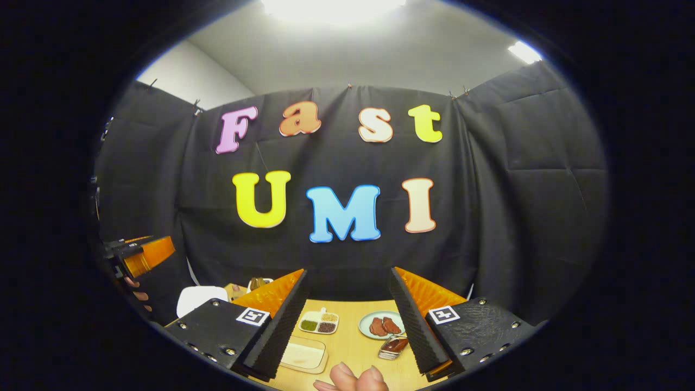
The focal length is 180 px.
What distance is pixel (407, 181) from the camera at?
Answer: 0.826 meters from the camera.
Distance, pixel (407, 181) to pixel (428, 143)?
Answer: Straight line: 0.286 meters.
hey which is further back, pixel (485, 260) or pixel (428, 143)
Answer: That's pixel (428, 143).
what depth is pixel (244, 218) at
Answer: The depth is 0.762 meters.
